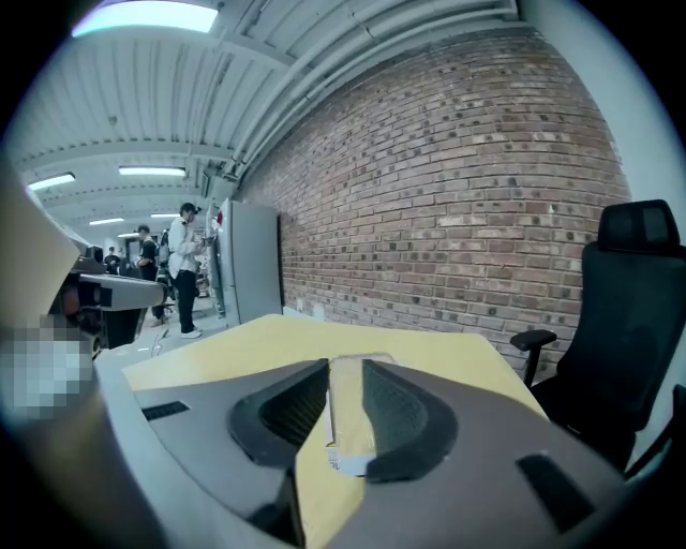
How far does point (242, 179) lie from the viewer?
267.7 centimetres

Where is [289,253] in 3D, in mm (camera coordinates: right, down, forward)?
(-567, -281, 1675)

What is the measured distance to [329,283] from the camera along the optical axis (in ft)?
4.294

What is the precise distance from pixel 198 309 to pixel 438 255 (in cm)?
401.8

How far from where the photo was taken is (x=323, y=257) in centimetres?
132.3

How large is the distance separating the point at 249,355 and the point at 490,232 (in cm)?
97.2

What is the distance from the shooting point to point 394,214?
875mm

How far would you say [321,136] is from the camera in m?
1.186

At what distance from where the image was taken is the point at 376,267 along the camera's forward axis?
1002mm

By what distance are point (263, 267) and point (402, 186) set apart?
149.8 cm

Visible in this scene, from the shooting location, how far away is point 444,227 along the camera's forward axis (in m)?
0.708

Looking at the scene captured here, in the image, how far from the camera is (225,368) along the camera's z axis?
0.228 meters

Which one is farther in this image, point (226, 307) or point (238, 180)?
point (238, 180)

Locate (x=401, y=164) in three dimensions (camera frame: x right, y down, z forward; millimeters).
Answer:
(339, -669, 794)

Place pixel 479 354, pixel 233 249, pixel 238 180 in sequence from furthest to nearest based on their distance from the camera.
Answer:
1. pixel 238 180
2. pixel 233 249
3. pixel 479 354

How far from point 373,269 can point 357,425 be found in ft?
3.034

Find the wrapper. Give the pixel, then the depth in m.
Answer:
(348, 403), 0.168 m

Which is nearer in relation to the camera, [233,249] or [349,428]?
[349,428]
